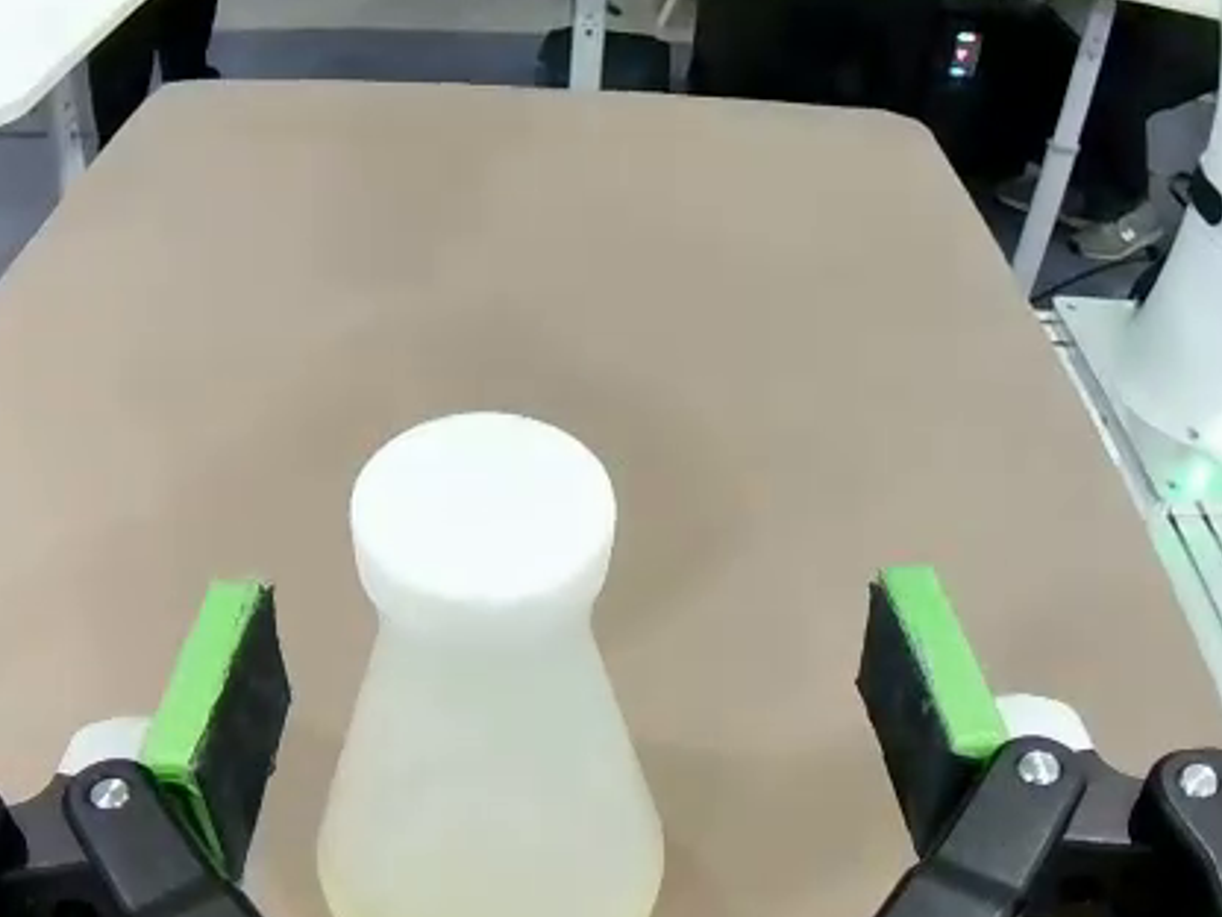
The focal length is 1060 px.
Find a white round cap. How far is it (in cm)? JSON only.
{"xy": [480, 506], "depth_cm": 19.8}
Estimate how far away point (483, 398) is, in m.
0.492
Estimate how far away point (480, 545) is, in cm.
19.0
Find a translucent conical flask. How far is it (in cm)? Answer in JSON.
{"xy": [486, 827], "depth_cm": 20.8}
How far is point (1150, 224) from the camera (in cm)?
239.4
